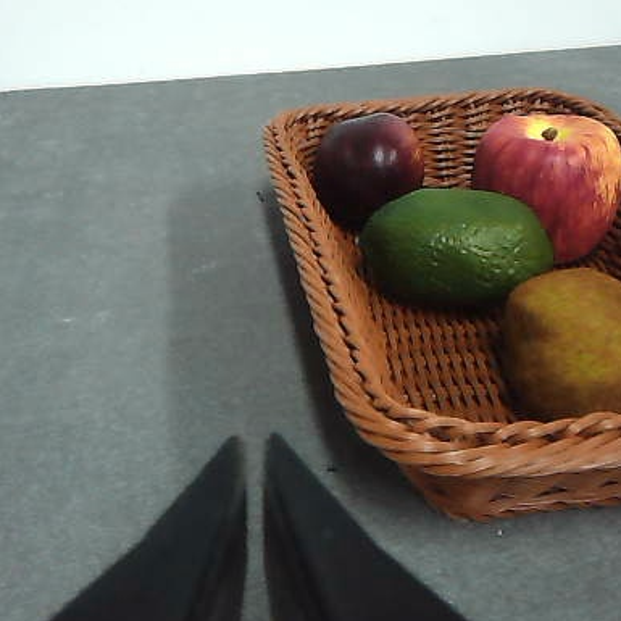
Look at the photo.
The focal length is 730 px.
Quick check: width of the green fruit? 2 in.
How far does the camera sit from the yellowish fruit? 10 in.
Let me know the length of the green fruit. 3 in.
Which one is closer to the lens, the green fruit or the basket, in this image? The basket.
